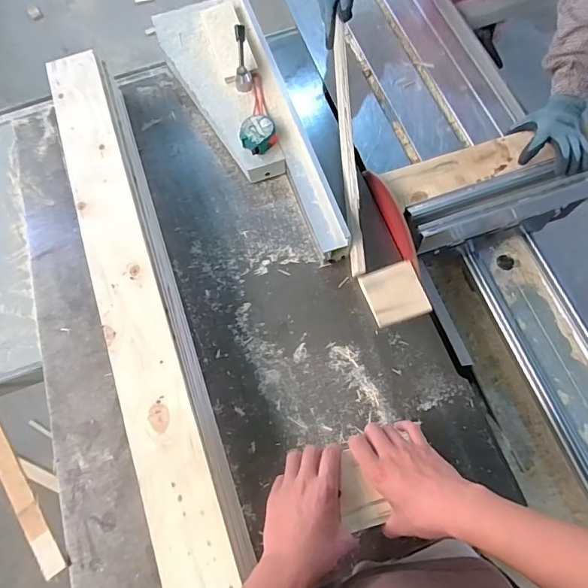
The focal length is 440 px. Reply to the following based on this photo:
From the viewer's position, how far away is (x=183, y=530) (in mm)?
503

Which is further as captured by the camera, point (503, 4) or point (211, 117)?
point (503, 4)

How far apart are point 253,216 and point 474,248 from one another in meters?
0.42

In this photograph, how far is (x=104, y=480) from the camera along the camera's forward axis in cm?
61.0

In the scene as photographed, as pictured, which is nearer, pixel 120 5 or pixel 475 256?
pixel 475 256

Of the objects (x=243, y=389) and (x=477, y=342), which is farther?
(x=477, y=342)

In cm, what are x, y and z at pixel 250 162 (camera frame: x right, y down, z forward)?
(-7.7, -23.4, 77.1)

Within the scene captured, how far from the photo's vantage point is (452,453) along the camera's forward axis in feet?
2.07

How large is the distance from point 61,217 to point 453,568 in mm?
788

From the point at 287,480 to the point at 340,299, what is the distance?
31.4 cm

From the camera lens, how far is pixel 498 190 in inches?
29.22

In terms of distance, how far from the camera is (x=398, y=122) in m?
0.85

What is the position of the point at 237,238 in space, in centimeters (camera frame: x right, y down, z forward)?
(-9.9, -9.7, 76.3)

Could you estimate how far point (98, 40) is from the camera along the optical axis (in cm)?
172.3

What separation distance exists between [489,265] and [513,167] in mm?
182

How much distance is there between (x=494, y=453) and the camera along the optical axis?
625mm

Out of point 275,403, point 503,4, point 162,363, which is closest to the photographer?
point 162,363

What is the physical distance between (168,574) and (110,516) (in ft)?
0.52

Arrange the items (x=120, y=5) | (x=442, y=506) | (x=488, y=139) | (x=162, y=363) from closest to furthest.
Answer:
1. (x=442, y=506)
2. (x=162, y=363)
3. (x=488, y=139)
4. (x=120, y=5)

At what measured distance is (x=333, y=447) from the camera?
20.23 inches

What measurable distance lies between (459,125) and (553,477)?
2.153 ft

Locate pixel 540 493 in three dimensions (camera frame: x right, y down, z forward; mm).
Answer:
(417, 338, 737)

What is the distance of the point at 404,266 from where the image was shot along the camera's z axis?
2.326ft
